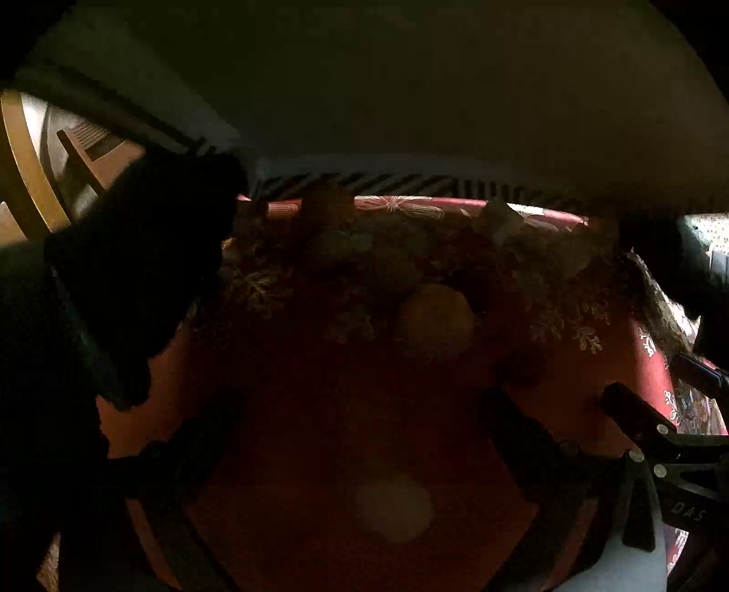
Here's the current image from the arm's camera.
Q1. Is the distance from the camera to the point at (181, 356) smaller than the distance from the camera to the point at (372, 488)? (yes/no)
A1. no

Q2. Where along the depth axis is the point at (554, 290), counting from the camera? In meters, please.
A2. roughly 0.146 m

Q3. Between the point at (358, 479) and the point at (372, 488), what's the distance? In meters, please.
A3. roughly 0.006 m

